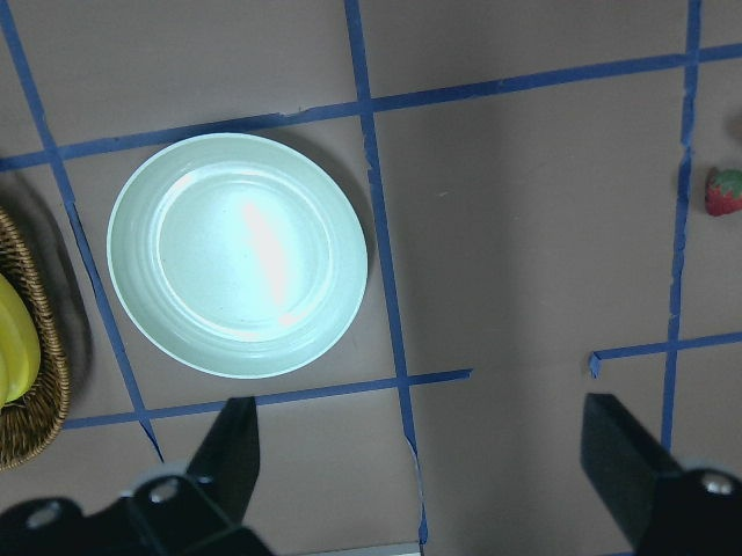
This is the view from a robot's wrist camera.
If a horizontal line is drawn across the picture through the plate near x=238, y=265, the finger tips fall below it.
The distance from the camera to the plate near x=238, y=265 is 43.3 centimeters.
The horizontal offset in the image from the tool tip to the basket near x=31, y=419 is 31.8 centimeters left.
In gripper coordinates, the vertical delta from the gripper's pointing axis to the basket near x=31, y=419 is 14.6 centimeters down.
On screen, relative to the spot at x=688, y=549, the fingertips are higher.
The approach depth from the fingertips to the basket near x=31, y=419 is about 27.5 centimeters.
